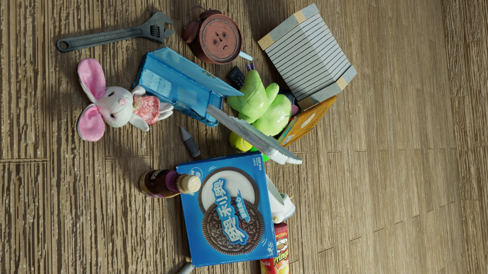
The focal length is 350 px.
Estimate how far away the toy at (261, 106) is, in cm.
93.6
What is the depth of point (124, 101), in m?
0.66
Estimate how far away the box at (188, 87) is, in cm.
79.7
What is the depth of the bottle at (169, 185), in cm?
70.4
